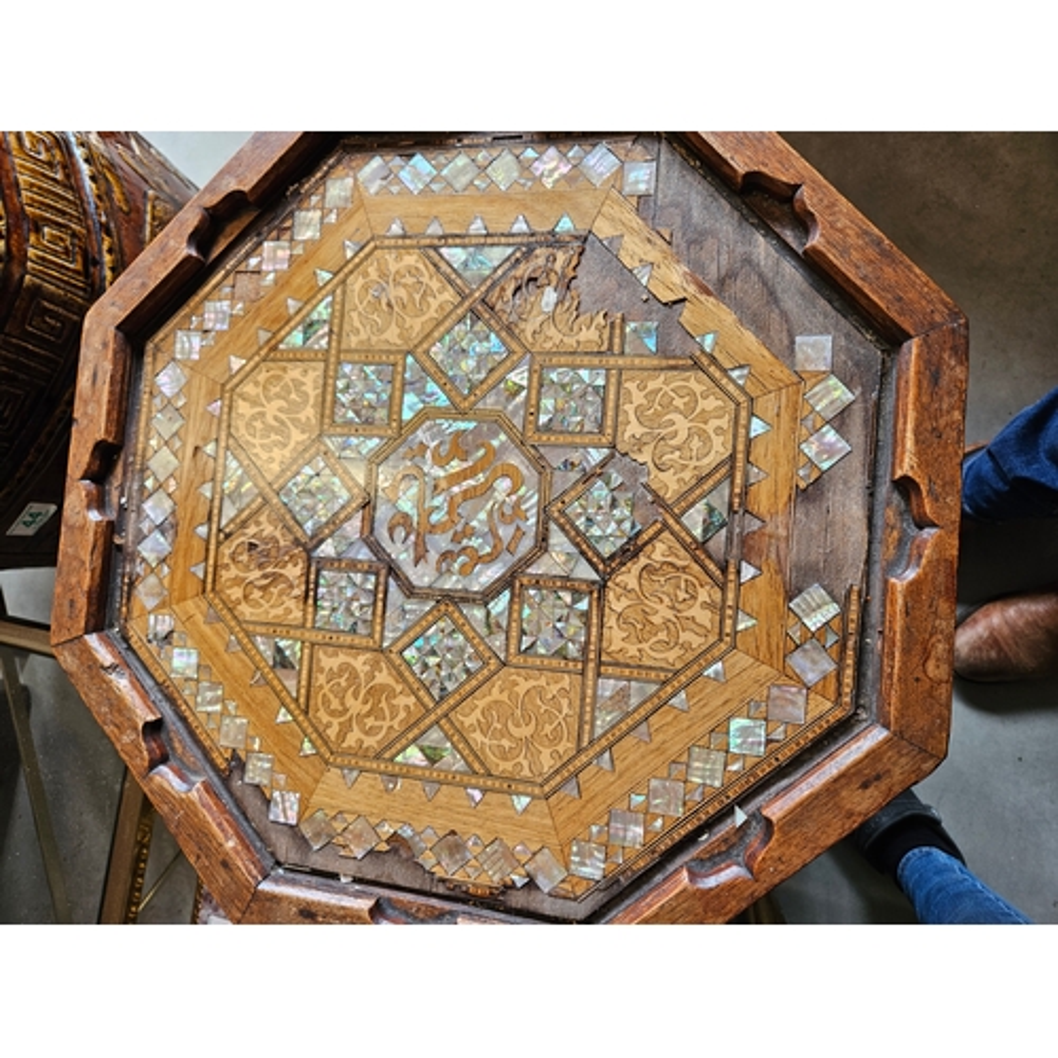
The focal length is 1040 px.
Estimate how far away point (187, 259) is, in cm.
58.7
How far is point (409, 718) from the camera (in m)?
0.561
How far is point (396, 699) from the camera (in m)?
0.563
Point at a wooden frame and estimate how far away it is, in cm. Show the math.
Position in the image: (775, 807)
Edge pixels: (58, 578), (953, 540)
Size in pixels = √((953 − 58)² + (578 − 540)²) = 896 px
Physical size ≈ 45.0 cm
Distance from the camera = focal length × physical size / size in pixels = 1040 × 45.0 / 896 = 52.2 cm
